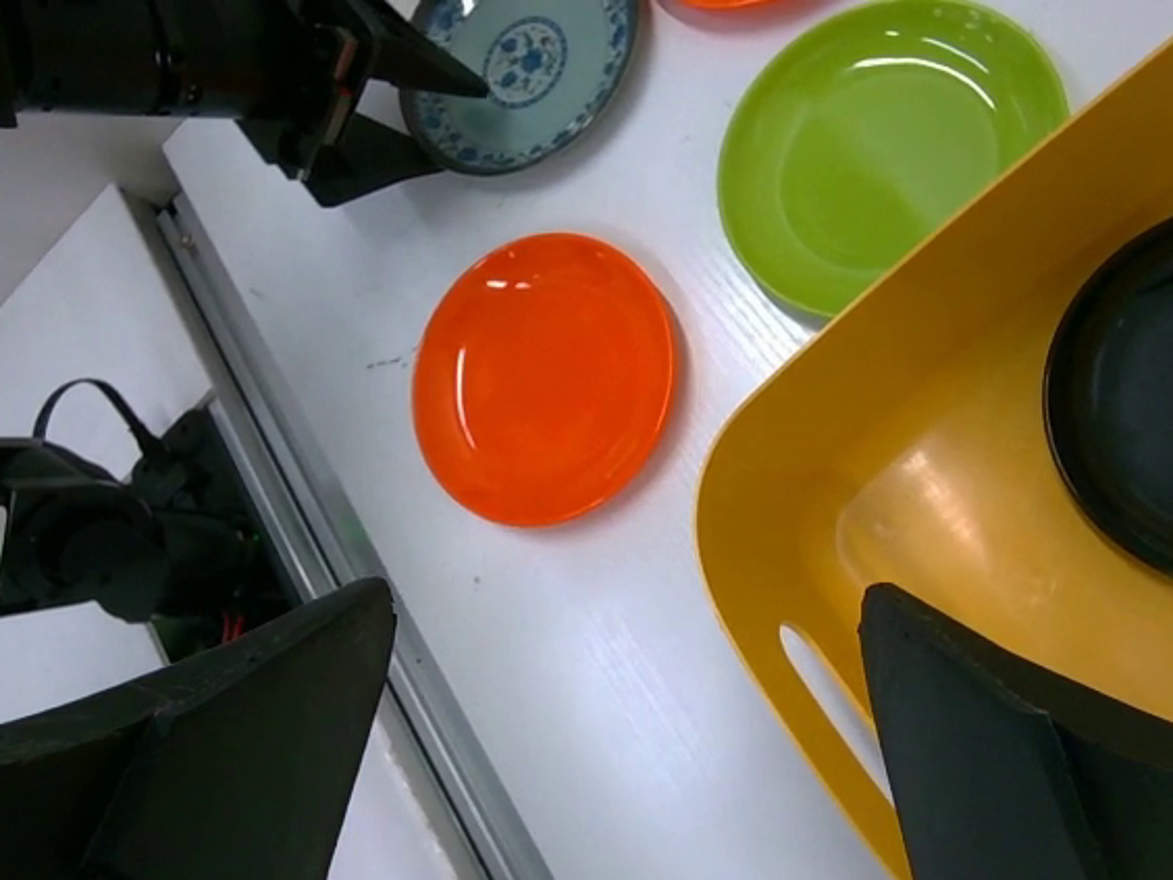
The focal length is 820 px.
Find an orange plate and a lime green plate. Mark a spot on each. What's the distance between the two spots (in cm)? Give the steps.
Orange plate: at (545, 363), depth ≈ 42.3 cm
Lime green plate: at (893, 113), depth ≈ 37.1 cm
Offset in the image plane ≈ 19.7 cm
Depth offset = 42.3 - 37.1 = 5.2 cm
Total distance = √(offset in the image plane² + depth offset²) = √(19.7² + 5.2²) = 20.4 cm
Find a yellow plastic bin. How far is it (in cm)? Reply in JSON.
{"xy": [889, 458], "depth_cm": 35.6}
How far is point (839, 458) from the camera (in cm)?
35.3
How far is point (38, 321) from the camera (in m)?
0.583
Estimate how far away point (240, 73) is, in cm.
35.8
